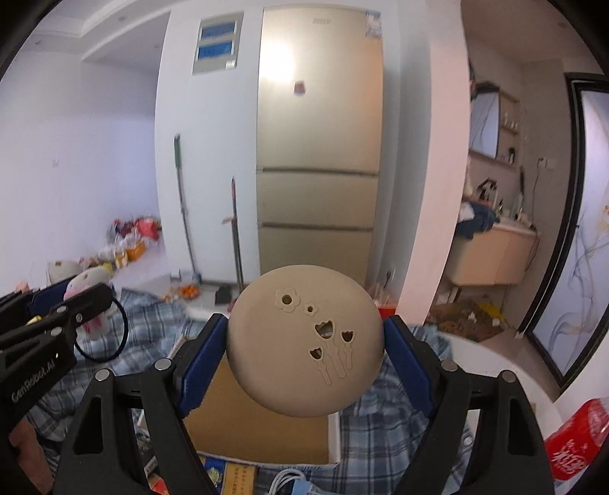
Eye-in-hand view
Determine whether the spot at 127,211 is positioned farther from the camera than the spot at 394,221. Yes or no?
yes
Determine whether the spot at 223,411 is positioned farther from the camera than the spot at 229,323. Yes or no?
yes
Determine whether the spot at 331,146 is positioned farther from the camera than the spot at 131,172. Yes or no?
no
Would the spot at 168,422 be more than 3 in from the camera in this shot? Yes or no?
no
